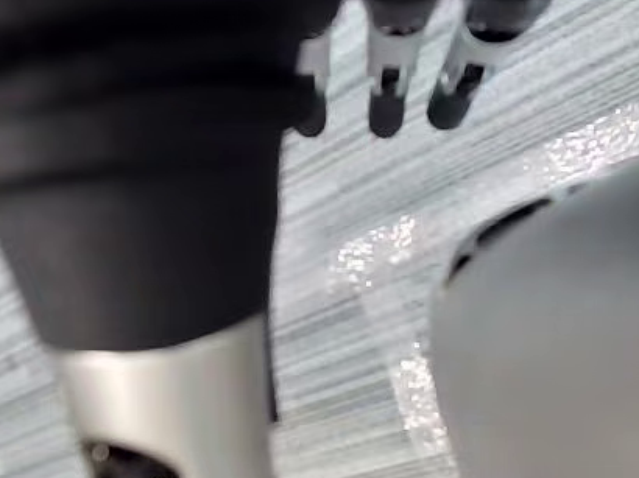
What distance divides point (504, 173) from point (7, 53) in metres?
0.573

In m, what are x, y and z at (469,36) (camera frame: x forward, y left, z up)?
(0.133, -0.042, 0.057)

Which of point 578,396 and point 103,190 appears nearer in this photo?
point 103,190

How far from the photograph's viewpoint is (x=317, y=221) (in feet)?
2.169

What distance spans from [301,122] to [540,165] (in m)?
0.540

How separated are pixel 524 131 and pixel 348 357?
356 millimetres

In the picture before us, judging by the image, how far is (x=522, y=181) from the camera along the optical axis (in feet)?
1.796

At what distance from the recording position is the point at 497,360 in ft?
0.462

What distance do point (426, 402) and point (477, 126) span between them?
1.131ft

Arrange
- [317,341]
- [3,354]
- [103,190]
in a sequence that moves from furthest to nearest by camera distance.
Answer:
[3,354] → [317,341] → [103,190]

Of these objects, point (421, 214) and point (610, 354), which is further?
point (421, 214)

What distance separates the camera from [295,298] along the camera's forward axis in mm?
667

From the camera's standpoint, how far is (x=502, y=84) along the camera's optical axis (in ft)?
1.854

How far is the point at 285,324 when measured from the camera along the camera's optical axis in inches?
26.42

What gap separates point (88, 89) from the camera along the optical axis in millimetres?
47

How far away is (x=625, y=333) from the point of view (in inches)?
4.45

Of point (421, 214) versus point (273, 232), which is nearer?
point (273, 232)

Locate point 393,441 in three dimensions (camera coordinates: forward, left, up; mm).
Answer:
(592, -94, -257)

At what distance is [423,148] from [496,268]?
0.473 meters

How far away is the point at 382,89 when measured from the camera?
212mm

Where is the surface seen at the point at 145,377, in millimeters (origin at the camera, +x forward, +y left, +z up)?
(54, 20, -16)

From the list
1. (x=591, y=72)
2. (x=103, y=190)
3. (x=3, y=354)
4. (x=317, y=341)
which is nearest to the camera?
(x=103, y=190)

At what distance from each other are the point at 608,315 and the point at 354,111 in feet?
1.865
